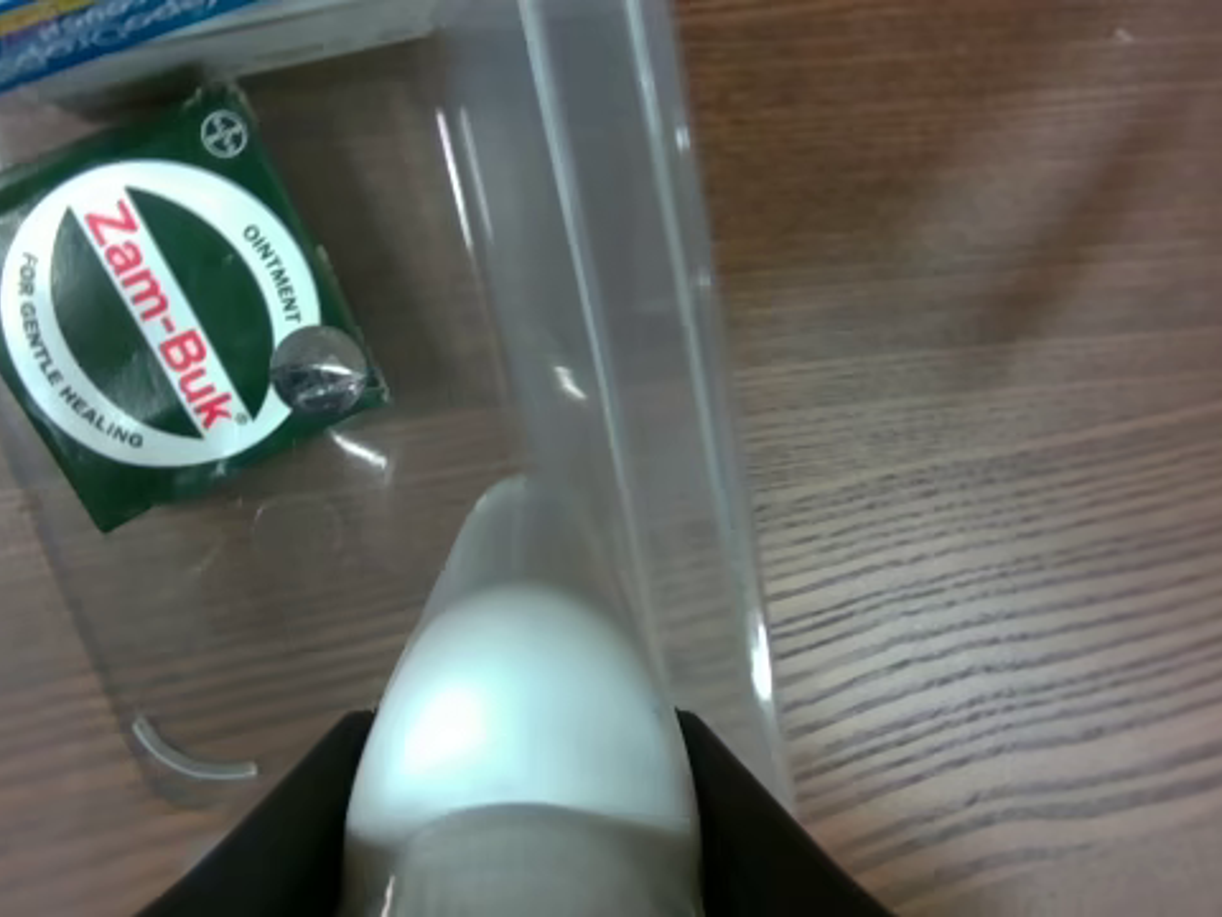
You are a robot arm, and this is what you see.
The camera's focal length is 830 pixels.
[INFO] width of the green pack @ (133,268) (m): 0.06
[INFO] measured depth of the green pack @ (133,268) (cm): 15
